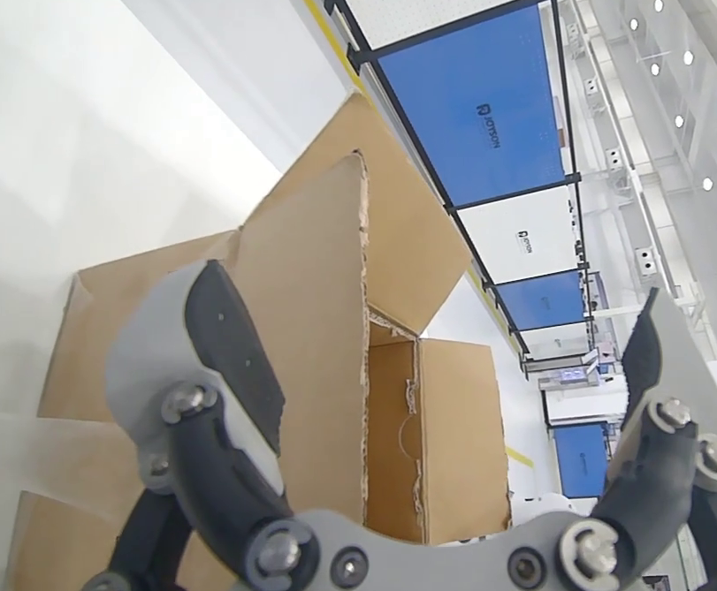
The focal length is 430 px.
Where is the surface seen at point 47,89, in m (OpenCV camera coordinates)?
(-0.243, -0.161, 0.355)

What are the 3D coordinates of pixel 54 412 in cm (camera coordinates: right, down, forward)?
(-20.0, 7.7, 31.4)

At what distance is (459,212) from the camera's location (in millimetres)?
3272

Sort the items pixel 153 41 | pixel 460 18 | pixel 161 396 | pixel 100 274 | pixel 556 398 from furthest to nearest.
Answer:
pixel 556 398 → pixel 460 18 → pixel 153 41 → pixel 100 274 → pixel 161 396

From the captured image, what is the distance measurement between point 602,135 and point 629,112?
2.438 feet

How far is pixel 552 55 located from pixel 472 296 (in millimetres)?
2058

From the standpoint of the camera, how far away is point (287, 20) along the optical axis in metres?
1.819

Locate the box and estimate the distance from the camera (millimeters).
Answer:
(430, 421), 504 millimeters

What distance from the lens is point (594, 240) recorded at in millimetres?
5997

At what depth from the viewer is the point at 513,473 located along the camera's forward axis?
4.040 m

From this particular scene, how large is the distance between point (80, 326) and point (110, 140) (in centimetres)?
17.0

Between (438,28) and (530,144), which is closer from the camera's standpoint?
(438,28)

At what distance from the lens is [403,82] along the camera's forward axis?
2.373 metres

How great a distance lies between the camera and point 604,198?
6005 mm

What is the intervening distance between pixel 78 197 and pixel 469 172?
283.5 centimetres

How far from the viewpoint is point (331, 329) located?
0.191 metres

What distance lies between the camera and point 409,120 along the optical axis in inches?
102.35
